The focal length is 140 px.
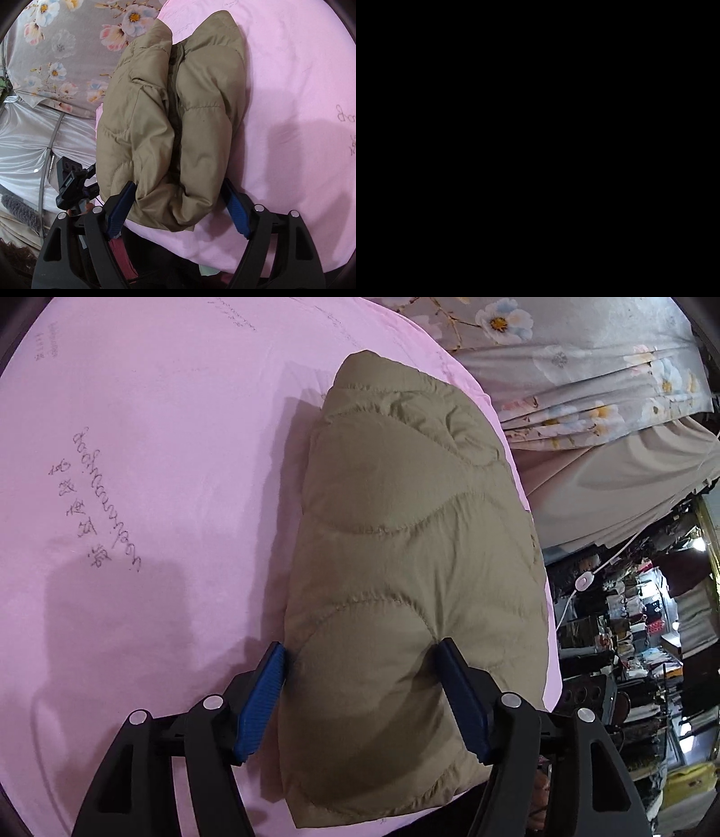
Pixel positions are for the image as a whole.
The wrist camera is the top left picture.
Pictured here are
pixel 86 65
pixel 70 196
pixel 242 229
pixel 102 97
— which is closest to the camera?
pixel 242 229

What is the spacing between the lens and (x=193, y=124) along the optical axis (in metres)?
0.10

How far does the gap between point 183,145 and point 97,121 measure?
1.15m

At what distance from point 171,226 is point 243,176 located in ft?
0.24

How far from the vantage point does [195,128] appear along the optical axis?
9.6cm

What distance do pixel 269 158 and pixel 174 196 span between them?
8.0 centimetres

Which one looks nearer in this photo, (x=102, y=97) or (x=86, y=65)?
(x=86, y=65)

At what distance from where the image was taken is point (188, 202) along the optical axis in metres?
0.09

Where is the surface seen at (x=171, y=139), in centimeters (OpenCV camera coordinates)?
(-0.4, -0.4, 9.9)

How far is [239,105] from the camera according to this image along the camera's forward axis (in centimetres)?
10.4

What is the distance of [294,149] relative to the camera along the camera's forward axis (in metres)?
0.07

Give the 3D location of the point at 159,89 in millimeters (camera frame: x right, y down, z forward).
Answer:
(-15, -45, 103)

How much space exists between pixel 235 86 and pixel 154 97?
6.5cm

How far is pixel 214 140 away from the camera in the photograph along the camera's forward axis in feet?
0.29

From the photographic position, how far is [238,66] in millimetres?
97

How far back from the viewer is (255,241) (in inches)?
1.77

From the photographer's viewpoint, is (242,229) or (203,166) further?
(203,166)
